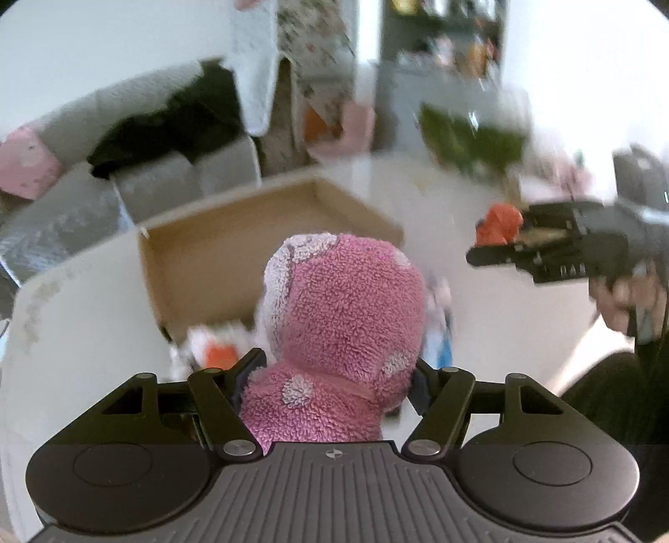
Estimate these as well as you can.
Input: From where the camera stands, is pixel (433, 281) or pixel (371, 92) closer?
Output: pixel (433, 281)
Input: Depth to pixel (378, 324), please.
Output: approximately 115 millimetres
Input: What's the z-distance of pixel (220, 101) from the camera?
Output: approximately 1047 millimetres
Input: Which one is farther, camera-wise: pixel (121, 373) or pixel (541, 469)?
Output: pixel (121, 373)
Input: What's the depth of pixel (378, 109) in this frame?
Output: approximately 1458 millimetres
